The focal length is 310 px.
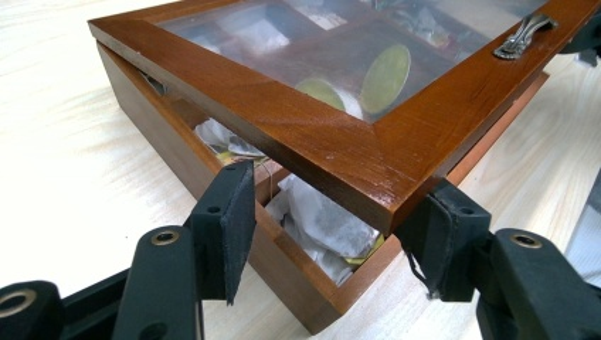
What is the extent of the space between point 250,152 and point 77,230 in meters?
0.100

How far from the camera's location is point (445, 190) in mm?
80

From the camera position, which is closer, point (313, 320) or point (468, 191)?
point (313, 320)

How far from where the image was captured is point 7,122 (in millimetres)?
190

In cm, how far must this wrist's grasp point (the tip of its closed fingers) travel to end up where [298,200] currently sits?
3.3

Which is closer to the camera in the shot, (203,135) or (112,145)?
(203,135)

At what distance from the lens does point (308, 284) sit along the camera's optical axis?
11.7 centimetres

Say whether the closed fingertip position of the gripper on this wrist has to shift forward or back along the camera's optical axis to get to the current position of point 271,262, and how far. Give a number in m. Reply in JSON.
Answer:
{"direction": "forward", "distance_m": 0.023}

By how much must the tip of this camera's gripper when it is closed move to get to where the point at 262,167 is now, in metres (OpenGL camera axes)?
(-0.026, 0.008, -0.018)

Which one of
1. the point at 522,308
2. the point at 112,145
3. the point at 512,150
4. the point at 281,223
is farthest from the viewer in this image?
the point at 512,150

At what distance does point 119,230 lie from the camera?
162 mm

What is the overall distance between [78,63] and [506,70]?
0.276 m

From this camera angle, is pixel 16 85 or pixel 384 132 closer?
pixel 384 132

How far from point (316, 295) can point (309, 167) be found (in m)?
0.062

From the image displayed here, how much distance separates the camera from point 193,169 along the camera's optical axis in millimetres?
155

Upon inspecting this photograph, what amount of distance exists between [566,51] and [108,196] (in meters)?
0.311

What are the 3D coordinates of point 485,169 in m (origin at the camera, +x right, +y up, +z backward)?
(0.144, 0.001, -0.238)

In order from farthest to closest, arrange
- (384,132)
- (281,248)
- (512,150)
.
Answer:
1. (512,150)
2. (281,248)
3. (384,132)

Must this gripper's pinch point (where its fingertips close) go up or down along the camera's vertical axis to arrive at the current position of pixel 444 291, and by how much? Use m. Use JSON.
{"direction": "down", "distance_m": 0.022}

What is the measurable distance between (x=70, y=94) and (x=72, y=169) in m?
0.068

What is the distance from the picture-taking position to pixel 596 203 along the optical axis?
237 mm

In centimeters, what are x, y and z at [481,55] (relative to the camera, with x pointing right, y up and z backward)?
(8.0, 5.0, -13.4)

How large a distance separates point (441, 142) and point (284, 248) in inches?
2.74

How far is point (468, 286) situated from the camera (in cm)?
7.4

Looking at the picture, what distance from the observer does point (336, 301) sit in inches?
4.36

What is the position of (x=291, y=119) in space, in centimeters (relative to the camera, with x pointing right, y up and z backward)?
(-0.3, 1.4, -8.8)

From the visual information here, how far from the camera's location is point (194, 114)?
16.7cm
